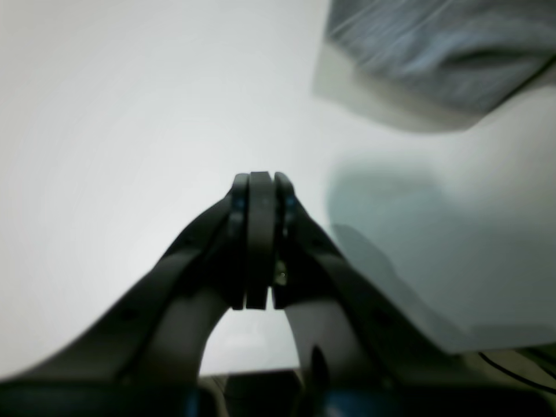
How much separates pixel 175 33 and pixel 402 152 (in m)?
0.152

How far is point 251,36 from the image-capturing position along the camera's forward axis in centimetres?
18.0

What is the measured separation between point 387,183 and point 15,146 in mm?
247

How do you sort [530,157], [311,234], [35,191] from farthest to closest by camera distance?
[35,191]
[530,157]
[311,234]

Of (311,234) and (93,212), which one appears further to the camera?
(93,212)

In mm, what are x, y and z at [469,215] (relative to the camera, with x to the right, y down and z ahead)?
(87, 3, 148)

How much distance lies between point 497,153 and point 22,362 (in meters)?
0.296

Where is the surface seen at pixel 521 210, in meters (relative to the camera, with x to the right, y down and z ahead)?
(0.107, 0.001, 0.144)

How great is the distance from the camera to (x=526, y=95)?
151 millimetres

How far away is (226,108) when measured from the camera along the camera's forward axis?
0.179 metres

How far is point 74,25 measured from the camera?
213 mm

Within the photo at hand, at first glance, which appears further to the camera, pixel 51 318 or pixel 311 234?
pixel 51 318

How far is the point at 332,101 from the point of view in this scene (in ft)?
0.551

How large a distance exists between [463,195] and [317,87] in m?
0.090

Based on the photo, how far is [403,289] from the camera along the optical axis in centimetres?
15.1

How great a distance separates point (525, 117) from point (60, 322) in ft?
0.902

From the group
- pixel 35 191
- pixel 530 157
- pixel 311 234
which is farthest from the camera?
pixel 35 191

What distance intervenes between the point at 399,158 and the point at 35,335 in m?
0.241

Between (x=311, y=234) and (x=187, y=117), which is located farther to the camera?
(x=187, y=117)

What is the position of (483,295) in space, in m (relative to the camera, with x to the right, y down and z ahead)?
(0.092, 0.039, 0.145)

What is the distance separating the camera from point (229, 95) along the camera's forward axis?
0.588 feet

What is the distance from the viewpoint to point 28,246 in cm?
20.0

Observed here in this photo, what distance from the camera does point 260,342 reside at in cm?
16.2
